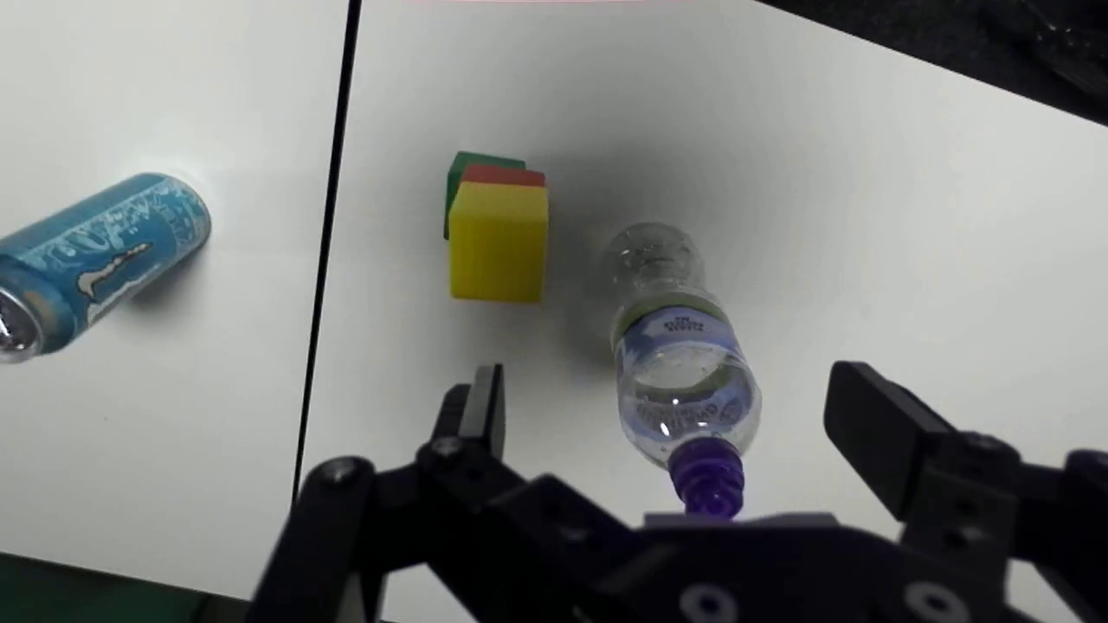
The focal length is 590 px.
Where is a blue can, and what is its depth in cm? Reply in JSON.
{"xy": [112, 250], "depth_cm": 36.0}
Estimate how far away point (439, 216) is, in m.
0.45
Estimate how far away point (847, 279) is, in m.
0.47
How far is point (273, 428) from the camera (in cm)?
56.8
